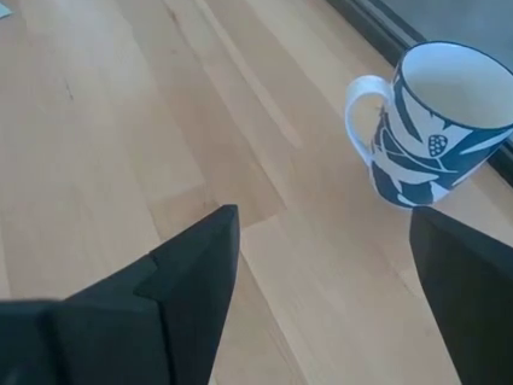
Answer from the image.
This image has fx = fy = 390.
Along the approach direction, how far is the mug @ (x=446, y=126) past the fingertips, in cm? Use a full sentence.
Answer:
Depth-wise, along the approach, the mug @ (x=446, y=126) lies in front of the fingers by 13.2cm.
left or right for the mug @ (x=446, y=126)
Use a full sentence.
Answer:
Measured against the claw, the mug @ (x=446, y=126) lies right.
